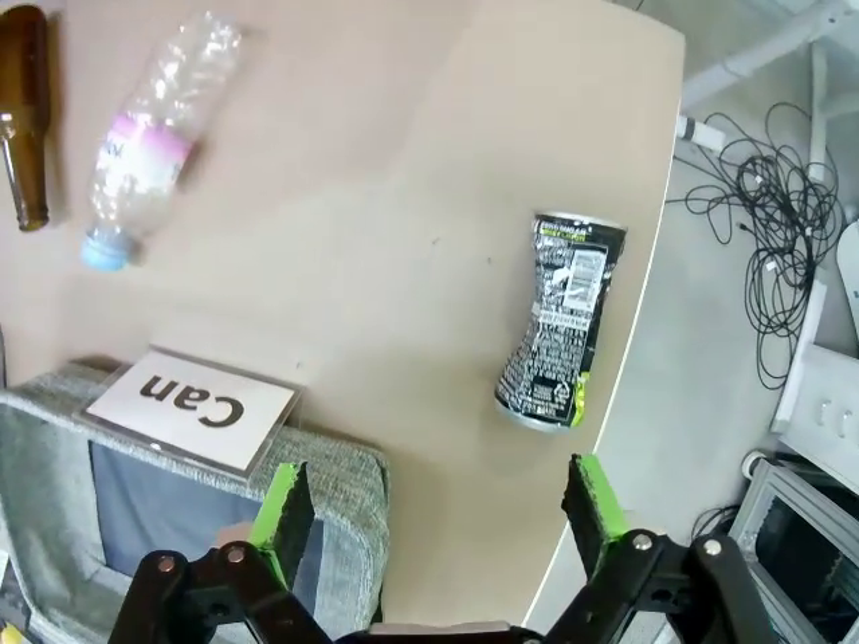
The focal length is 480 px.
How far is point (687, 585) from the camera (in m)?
0.08
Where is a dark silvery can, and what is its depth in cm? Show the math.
Position in the image: (561, 322)
Edges: (533, 429), (582, 217)
Size in the image = √((582 - 533)² + (429 - 217)²) = 218 px
Actual size ≈ 11.0 cm
Depth = focal length · actual size / size in the image = 480 · 11.0 / 218 = 24.2 cm
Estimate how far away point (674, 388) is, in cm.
116.6
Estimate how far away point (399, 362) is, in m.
0.29
